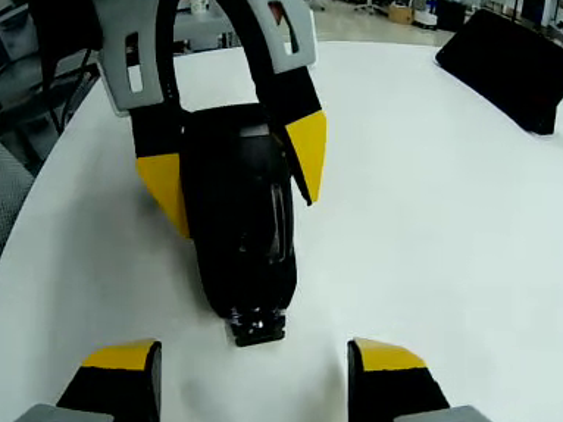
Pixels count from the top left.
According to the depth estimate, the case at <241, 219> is 115 mm from the camera.
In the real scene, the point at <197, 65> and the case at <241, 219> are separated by 372 mm, point to point.
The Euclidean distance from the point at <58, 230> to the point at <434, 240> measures 264 mm.
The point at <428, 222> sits 197 mm from the camera.
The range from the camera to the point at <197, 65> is 402 mm.
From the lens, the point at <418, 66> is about 412 mm away.
